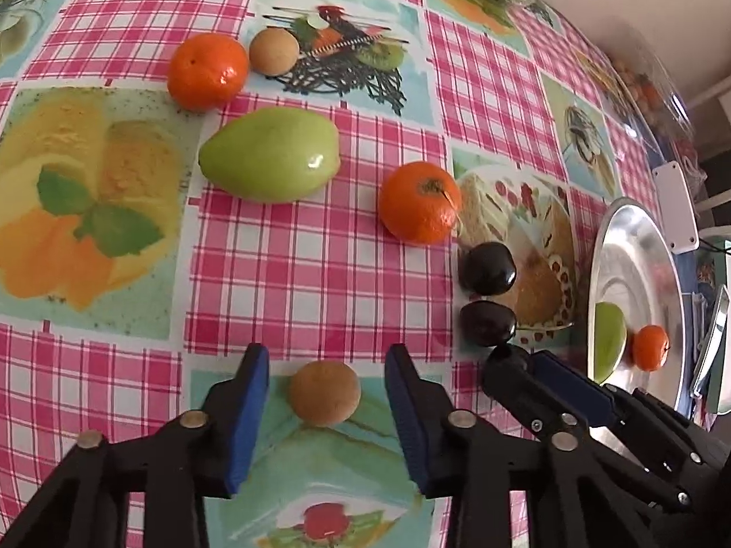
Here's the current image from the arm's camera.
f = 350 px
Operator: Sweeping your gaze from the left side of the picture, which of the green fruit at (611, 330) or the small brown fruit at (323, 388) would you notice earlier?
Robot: The small brown fruit.
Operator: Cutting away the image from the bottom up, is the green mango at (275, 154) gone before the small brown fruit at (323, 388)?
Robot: No.
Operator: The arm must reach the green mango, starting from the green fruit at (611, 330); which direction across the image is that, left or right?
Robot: Left.
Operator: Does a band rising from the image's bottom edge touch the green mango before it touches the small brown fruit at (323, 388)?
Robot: No.
